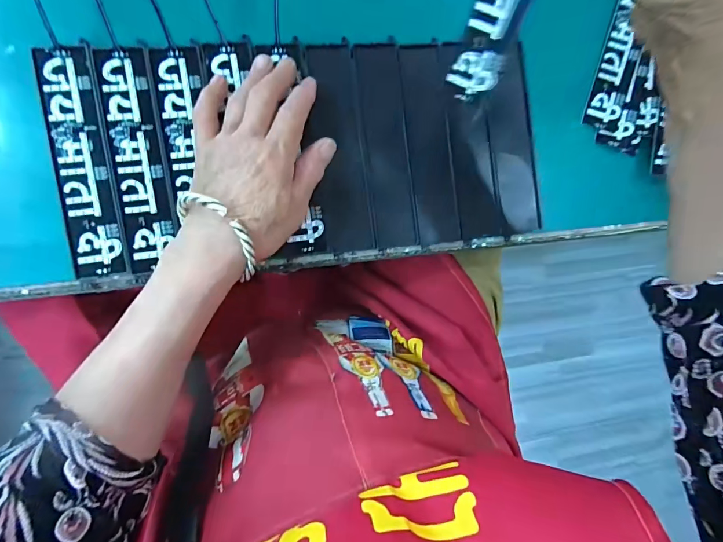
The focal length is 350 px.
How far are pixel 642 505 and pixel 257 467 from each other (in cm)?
23.3

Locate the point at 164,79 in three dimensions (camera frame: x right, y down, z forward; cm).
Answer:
(-15.5, -15.0, 27.8)

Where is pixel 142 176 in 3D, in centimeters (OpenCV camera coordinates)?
(-17.1, -7.4, 27.7)

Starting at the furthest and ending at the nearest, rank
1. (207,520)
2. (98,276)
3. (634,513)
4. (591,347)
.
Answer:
(591,347)
(98,276)
(207,520)
(634,513)

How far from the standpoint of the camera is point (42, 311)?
303mm

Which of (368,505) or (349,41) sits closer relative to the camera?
(368,505)

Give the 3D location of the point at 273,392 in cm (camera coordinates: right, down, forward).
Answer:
(-7.4, 10.3, 29.9)

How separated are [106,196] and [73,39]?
0.388 feet

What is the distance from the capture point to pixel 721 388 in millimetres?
208

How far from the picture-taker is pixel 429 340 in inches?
13.39

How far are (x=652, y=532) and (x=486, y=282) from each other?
0.776 ft

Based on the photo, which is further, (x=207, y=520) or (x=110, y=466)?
(x=207, y=520)

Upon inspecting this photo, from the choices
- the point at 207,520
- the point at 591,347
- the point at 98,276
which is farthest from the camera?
the point at 591,347

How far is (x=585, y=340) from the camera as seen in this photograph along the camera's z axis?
1056mm

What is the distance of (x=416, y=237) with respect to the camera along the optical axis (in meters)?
0.315

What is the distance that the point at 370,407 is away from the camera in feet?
0.899

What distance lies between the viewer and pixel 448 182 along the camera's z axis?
317mm

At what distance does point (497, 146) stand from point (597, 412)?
1.099 m

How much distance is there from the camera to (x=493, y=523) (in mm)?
183

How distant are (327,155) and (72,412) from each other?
9.12 inches

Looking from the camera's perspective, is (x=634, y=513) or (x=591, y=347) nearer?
(x=634, y=513)

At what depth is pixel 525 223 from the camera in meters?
0.328

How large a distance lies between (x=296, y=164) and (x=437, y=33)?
0.593ft
